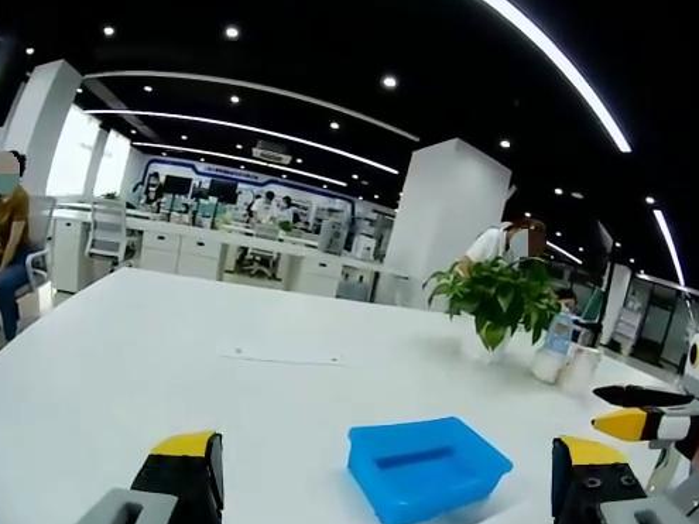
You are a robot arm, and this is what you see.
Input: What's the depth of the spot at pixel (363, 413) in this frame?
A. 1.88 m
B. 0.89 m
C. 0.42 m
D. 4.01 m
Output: C.
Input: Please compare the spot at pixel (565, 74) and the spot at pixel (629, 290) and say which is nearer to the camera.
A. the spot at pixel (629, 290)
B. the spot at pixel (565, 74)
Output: B.
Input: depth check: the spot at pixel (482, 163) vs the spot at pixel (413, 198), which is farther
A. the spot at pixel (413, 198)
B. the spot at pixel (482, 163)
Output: A.
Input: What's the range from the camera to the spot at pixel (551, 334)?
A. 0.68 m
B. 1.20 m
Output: A.
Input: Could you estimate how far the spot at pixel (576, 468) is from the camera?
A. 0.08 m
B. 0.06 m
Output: B.
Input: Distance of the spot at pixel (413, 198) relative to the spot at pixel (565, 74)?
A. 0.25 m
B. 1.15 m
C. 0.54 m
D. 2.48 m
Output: D.
